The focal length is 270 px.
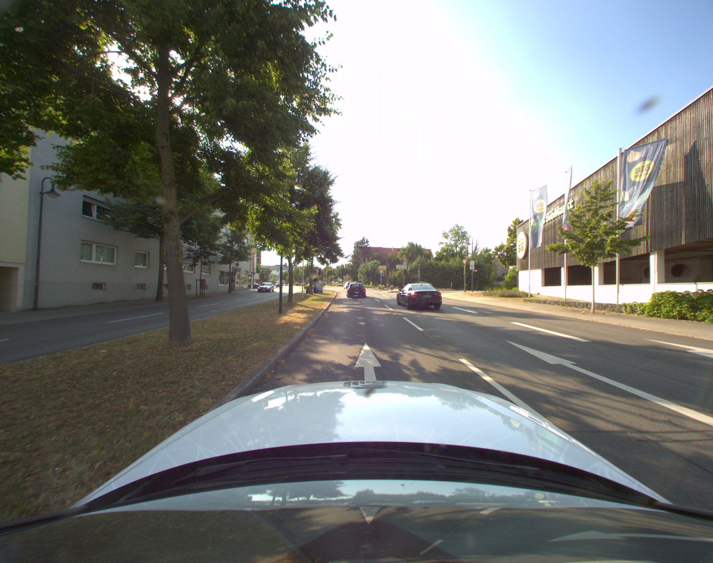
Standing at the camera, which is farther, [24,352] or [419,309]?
[419,309]

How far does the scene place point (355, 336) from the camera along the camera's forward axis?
7.56 metres

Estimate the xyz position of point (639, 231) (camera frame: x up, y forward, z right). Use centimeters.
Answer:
(246, 1378, 1439)

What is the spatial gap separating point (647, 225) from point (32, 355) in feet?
75.7

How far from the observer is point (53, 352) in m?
6.03

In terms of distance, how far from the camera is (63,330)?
896 centimetres

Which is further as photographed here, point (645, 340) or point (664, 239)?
point (664, 239)

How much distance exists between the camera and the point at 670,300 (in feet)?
32.5

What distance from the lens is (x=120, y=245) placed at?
19135 millimetres

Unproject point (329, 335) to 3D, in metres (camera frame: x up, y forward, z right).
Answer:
(-1.59, 7.67, -0.93)

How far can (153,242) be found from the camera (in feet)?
74.1

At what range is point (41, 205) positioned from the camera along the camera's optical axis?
1404 cm

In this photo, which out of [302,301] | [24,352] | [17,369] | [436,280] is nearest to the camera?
[17,369]

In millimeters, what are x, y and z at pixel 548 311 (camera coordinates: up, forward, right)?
(-1490, 12709, 8882)

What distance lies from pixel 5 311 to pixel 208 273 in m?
19.4

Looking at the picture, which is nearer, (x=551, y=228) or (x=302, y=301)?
(x=302, y=301)

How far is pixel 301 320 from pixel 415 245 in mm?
73315

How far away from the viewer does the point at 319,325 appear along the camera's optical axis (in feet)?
31.0

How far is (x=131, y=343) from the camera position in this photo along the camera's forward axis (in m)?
6.30

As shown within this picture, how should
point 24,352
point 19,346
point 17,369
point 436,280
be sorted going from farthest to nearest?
point 436,280 > point 19,346 > point 24,352 > point 17,369

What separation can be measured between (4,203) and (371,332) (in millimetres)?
18318

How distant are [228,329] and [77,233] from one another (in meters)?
15.7

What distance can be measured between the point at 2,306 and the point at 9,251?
9.94 ft
